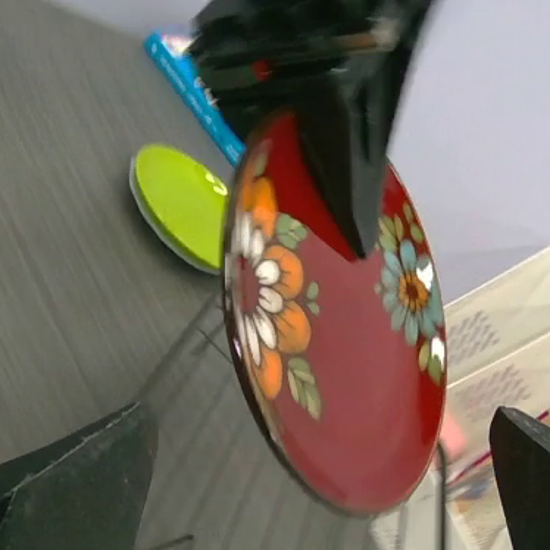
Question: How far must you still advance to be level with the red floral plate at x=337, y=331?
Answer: about 0.065 metres

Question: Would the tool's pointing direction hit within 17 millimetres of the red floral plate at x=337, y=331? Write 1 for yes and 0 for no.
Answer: 0

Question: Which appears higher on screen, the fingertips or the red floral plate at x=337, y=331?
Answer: the red floral plate at x=337, y=331

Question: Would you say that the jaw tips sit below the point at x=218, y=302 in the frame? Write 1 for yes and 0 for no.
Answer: 1

